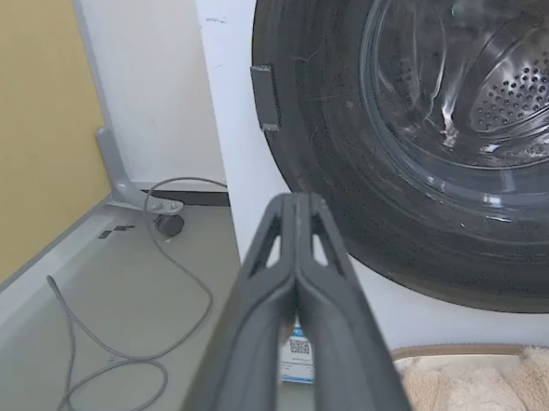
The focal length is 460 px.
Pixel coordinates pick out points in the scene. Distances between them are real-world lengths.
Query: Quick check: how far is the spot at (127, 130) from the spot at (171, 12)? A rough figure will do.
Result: 33 cm
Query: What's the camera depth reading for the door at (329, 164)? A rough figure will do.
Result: 45 cm
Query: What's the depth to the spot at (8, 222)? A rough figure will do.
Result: 93 cm
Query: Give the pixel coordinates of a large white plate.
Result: No large white plate in view, so I can't say.
